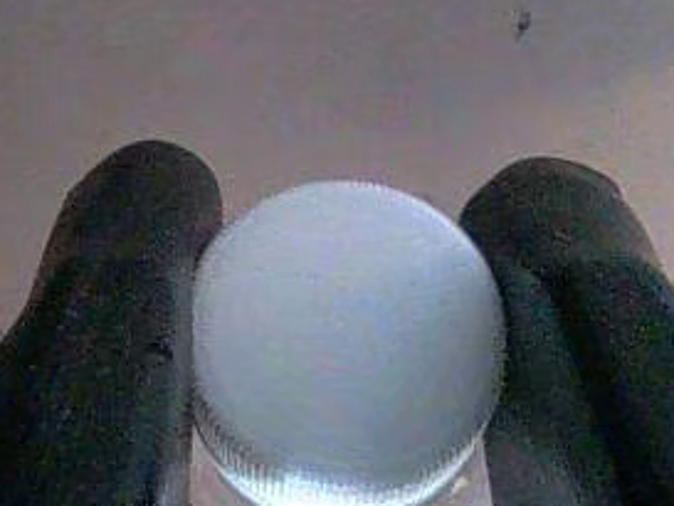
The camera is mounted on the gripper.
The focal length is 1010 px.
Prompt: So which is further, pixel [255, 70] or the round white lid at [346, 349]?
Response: pixel [255, 70]

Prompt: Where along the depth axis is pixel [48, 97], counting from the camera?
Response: Roughly 69 centimeters from the viewpoint.

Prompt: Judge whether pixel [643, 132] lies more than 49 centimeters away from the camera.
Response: Yes.

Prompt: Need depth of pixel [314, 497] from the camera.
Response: Roughly 8 centimeters.

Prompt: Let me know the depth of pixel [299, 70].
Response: Pixel [299, 70] sits about 68 centimeters away.

